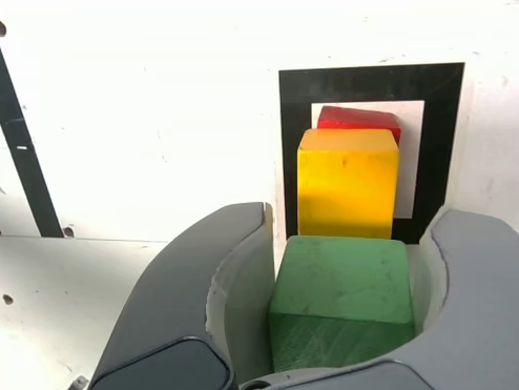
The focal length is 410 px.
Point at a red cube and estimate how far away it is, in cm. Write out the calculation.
Position in the image: (335, 118)
Edge pixels: (320, 114), (401, 129)
Span in pixels = √((401 - 320)² + (129 - 114)²) = 82 px
True span ≈ 4.1 cm
Distance from the camera = focal length · true span / span in pixels = 410 · 4.1 / 82 = 20.5 cm
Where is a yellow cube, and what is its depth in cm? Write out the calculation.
Position in the image: (348, 166)
Edge pixels: (297, 183), (395, 183)
Span in pixels = 395 - 297 = 98 px
True span ≈ 3.9 cm
Distance from the camera = focal length · true span / span in pixels = 410 · 3.9 / 98 = 16.3 cm
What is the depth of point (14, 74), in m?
0.255
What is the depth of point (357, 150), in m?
0.162
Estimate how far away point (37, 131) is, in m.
0.270
